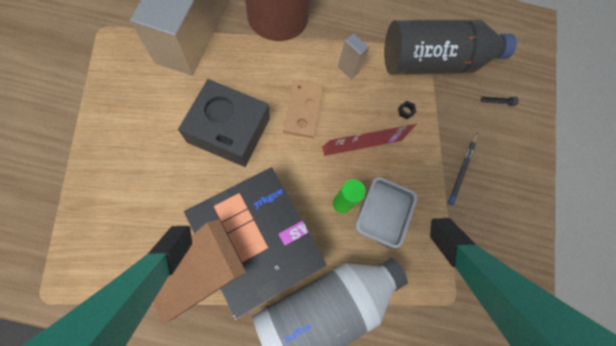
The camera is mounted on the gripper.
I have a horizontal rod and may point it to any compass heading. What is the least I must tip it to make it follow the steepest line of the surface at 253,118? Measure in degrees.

1°.

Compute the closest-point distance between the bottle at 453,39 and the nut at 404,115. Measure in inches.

1.3 inches.

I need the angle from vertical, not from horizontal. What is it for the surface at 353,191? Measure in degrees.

90°.

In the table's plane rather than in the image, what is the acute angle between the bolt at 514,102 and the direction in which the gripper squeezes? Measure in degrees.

3°.

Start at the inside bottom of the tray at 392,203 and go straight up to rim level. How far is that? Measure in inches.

0.5 inches.

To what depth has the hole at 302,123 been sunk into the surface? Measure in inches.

0.2 inches.

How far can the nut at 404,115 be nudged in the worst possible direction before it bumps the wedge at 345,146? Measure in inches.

0.8 inches.

